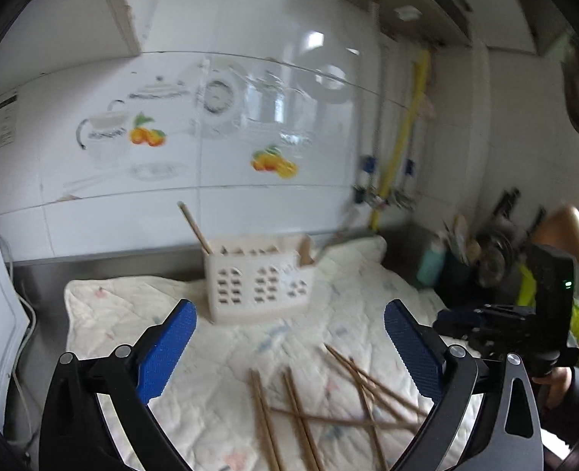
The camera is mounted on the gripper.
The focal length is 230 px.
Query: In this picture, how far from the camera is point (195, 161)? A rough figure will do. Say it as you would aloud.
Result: thirty-seven centimetres
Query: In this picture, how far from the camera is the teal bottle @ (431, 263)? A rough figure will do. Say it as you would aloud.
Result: fifty-seven centimetres
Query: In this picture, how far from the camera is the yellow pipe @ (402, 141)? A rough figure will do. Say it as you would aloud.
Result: forty-nine centimetres
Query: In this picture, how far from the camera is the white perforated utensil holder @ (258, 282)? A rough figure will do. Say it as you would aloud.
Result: thirty-seven centimetres
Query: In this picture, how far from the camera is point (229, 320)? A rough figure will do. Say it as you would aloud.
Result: thirty-nine centimetres
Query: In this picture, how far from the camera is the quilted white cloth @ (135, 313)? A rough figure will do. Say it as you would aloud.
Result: thirty-five centimetres
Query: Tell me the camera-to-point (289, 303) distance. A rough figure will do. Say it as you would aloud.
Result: forty-two centimetres
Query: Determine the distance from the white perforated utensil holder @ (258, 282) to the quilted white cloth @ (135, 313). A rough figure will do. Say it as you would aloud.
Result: twenty-five centimetres
